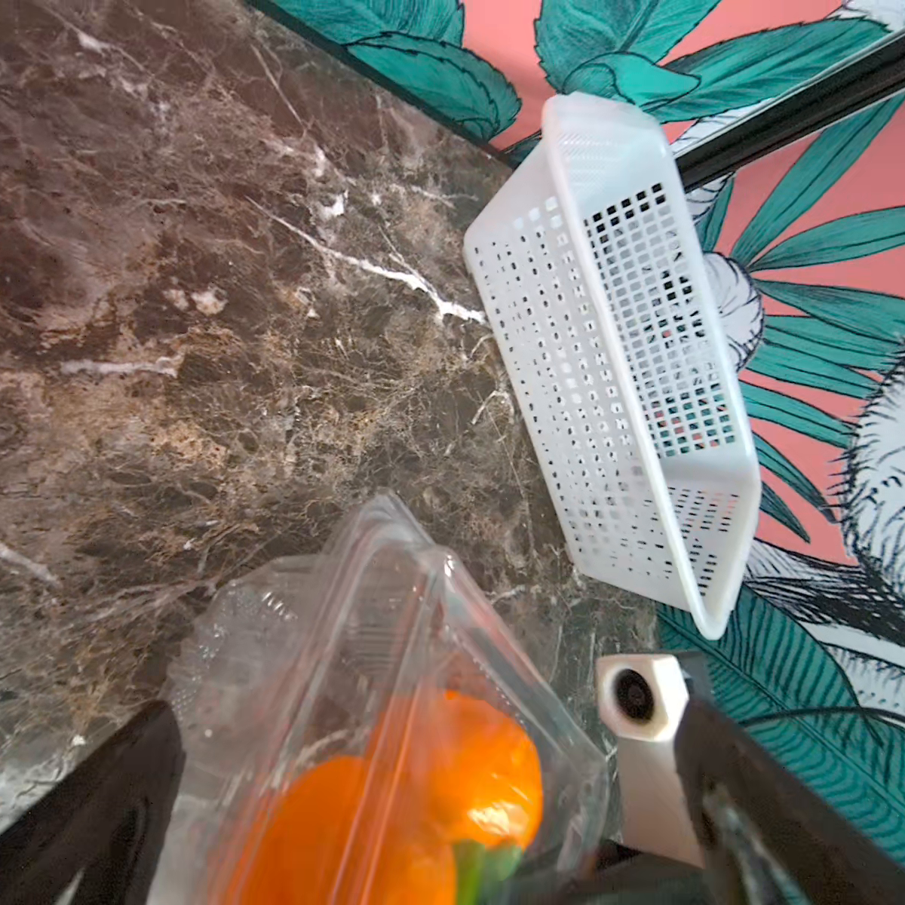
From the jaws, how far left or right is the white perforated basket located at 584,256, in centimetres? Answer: Maybe 9.3 cm right.
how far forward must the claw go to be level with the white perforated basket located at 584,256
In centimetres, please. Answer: It's 24.2 cm.
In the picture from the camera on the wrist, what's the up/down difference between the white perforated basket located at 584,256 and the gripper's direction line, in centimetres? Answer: Nudge it 4.4 cm up.
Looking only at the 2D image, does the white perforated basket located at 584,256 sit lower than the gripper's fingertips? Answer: No.
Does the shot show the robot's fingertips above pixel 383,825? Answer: Yes.
